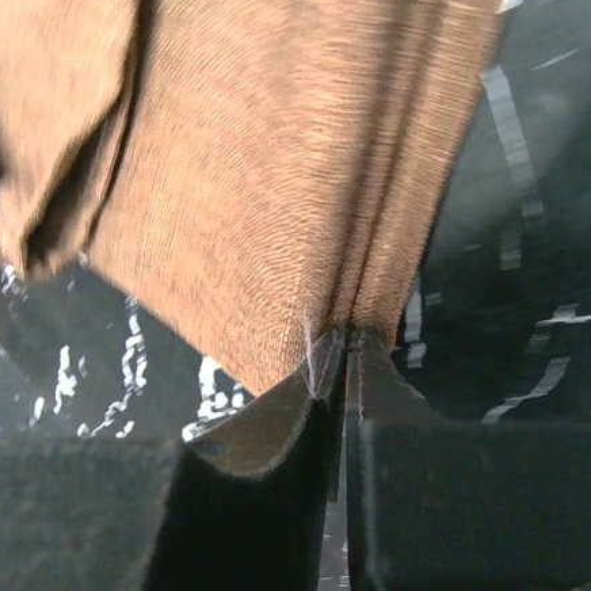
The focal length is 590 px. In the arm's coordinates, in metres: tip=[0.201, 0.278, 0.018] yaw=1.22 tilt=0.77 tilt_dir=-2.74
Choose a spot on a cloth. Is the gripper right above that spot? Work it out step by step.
Cloth: pixel (209, 95)
Going straight down, the gripper lands at: (359, 332)
Offset right in the picture ≈ -0.041 m
Offset up in the picture ≈ 0.059 m
Picture right, in the arm's axes = (cos(yaw), sin(yaw)) = (cos(1.22), sin(1.22)) = (0.344, 0.939)
Picture up, in the arm's axes = (-sin(yaw), cos(yaw)) = (-0.939, 0.344)
Move = offset right × picture right + offset up × picture up = -0.041 × (0.344, 0.939) + 0.059 × (-0.939, 0.344) = (-0.070, -0.018) m
Goal = tip + move = (0.201, 0.278) + (-0.070, -0.018) = (0.131, 0.260) m
Length of the move = √((-0.070)² + (-0.018)²) = 0.072 m
Lined up (within 0.02 m)? 0.072 ≥ 0.02, so no
